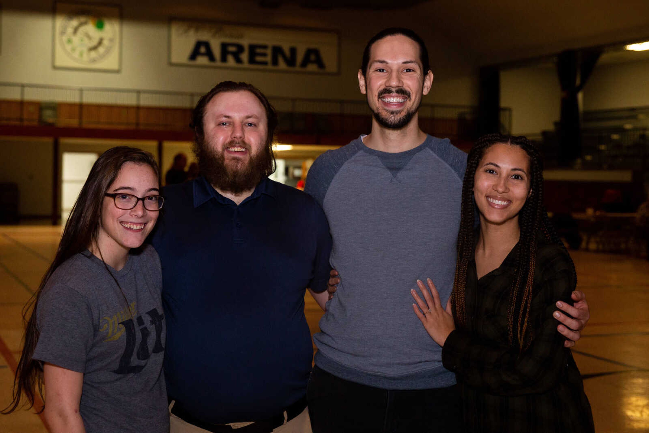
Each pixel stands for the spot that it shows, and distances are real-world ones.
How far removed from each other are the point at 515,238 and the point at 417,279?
0.39 m

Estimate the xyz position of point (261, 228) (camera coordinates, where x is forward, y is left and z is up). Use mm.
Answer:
(2398, 229, -44)

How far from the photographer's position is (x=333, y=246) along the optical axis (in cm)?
257

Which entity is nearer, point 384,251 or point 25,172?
point 384,251

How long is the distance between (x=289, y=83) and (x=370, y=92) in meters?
23.1

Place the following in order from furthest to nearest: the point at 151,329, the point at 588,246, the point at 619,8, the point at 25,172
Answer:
1. the point at 25,172
2. the point at 619,8
3. the point at 588,246
4. the point at 151,329

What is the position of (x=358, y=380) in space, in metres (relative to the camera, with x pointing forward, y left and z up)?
(2.35, -0.12, -0.59)

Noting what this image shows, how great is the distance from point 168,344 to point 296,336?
1.48 ft

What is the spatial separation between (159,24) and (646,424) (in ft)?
74.2

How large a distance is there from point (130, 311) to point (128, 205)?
34cm

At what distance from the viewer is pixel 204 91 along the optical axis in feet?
79.7

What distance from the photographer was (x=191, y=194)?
97.7 inches

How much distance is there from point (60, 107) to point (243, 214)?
2178cm

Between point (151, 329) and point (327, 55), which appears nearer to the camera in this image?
point (151, 329)

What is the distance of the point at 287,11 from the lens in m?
25.2

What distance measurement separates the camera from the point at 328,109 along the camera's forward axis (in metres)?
25.5

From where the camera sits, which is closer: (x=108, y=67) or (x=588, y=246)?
(x=588, y=246)

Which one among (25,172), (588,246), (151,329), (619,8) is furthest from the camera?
(25,172)

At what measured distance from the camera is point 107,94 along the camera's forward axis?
23.1m

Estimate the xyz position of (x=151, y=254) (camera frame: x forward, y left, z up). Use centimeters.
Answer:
(226, 60, -13)

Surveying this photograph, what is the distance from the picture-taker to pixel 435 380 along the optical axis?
92.1 inches

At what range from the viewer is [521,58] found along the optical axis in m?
25.0

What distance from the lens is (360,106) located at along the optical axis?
26.0 m
